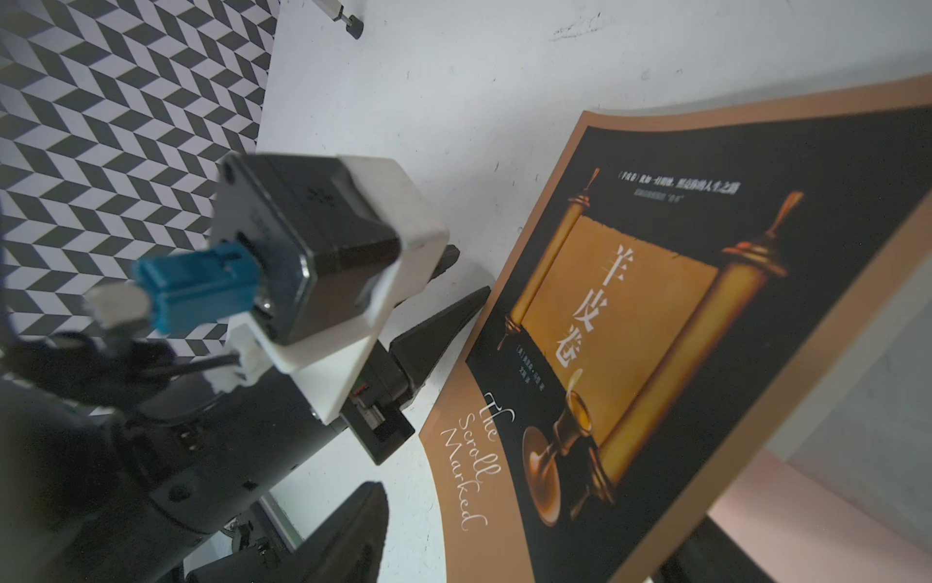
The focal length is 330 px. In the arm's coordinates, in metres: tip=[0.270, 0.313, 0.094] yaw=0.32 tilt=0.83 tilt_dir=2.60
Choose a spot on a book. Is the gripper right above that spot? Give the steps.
Book: at (723, 235)
Where the gripper would land: (546, 443)
Offset right in the picture ≈ 0.064 m
Offset up in the picture ≈ 0.068 m
Picture right, in the arm's axes = (cos(yaw), sin(yaw)) = (cos(0.32), sin(0.32)) = (0.949, 0.315)
Picture up, in the arm's axes = (-sin(yaw), cos(yaw)) = (-0.315, 0.949)
Move = offset right × picture right + offset up × picture up = 0.064 × (0.949, 0.315) + 0.068 × (-0.315, 0.949) = (0.039, 0.085) m
Goal = tip + move = (0.270, 0.313) + (0.039, 0.085) = (0.309, 0.398) m
Distance to move = √(0.039² + 0.085²) = 0.094 m
Lined up (within 0.02 m)? 0.094 ≥ 0.02, so no
